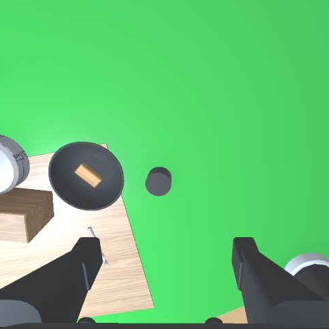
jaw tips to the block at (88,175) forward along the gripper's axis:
23.7 centimetres.
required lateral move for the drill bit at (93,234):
Left.
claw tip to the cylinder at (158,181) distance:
24.1 centimetres.
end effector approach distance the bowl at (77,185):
24.2 centimetres.
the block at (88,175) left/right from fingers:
Left by 13.8 centimetres.
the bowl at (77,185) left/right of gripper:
Left.
